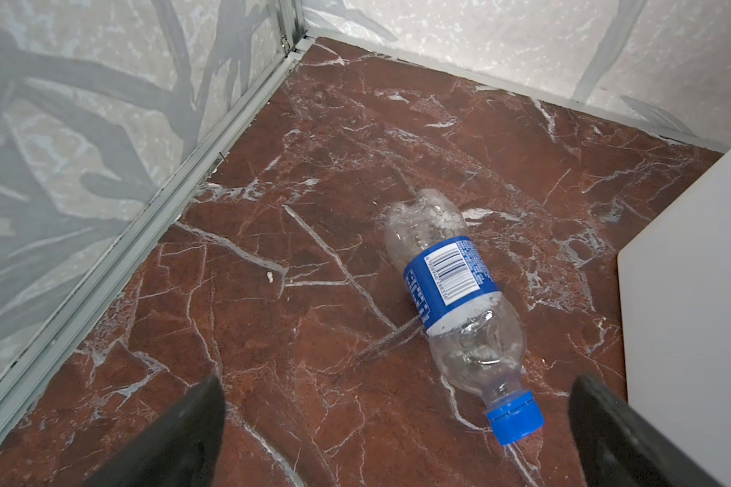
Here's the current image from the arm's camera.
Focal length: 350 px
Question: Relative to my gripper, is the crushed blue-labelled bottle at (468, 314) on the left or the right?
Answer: right

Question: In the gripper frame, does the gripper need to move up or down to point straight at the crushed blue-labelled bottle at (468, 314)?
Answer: down

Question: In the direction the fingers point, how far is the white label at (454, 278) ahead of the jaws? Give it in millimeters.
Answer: 121 mm

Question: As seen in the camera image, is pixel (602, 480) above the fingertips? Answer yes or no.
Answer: no

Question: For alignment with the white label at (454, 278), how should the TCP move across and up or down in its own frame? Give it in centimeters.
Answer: 3.9 cm right, then 5.9 cm down

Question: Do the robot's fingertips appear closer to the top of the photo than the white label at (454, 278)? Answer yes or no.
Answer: no

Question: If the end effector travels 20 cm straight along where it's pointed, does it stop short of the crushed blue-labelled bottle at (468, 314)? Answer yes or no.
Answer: no

